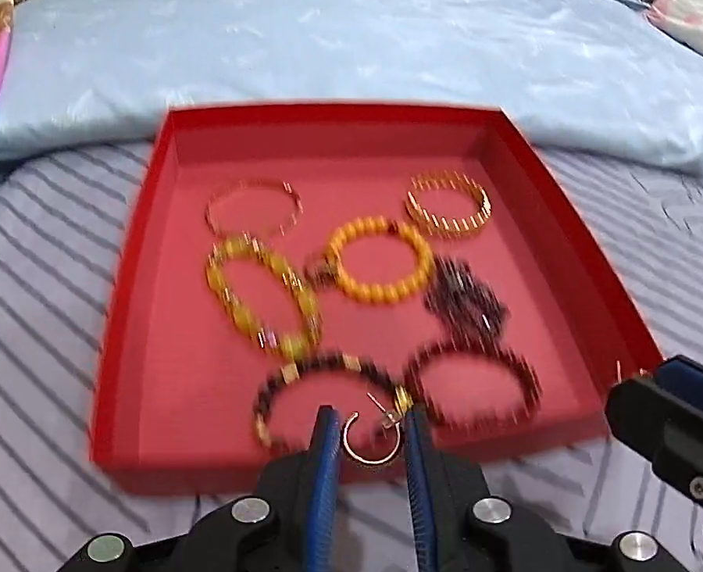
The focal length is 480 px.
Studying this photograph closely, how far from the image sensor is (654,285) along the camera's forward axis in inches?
11.31

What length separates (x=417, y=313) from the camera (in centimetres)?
25.6

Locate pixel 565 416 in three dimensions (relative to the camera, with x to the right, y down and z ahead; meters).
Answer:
(0.082, 0.050, 0.167)

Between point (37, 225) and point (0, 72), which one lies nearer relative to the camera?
point (37, 225)

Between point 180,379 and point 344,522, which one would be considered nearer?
point 344,522

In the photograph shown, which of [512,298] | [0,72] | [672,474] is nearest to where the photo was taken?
[672,474]

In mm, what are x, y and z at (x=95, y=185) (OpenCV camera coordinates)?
(-189, -74, 313)

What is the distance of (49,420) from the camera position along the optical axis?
195mm

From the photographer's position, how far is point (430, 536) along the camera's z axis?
0.075 m

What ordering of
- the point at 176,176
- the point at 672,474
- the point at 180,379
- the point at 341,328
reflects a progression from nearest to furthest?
1. the point at 672,474
2. the point at 180,379
3. the point at 341,328
4. the point at 176,176

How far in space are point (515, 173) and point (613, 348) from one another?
14.5cm

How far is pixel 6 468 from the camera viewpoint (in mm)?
174

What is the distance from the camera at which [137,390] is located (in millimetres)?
204

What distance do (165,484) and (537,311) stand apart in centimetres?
21.4

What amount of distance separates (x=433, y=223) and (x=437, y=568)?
24.8cm

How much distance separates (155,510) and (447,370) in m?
0.153

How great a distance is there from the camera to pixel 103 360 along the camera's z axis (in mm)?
166

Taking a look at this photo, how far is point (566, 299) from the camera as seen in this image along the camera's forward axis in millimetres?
262

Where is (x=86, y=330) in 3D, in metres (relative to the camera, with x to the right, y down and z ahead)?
(-0.144, 0.023, 0.231)

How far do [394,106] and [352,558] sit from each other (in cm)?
27.9

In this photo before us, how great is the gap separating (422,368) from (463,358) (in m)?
0.023

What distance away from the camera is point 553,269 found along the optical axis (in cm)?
27.4
